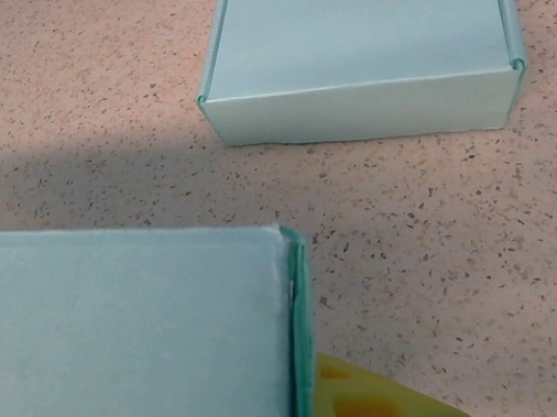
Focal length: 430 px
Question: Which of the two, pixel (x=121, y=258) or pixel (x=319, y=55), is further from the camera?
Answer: pixel (x=319, y=55)

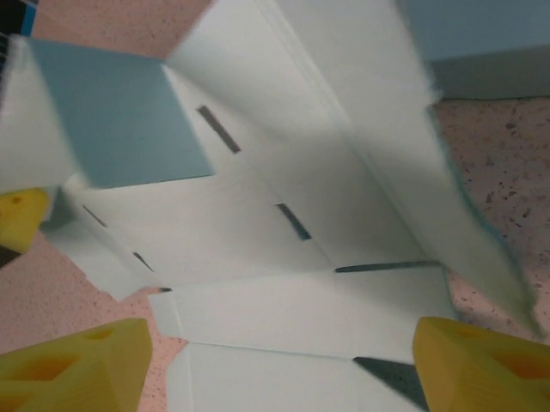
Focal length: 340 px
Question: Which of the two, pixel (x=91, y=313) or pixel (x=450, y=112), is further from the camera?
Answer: pixel (x=91, y=313)

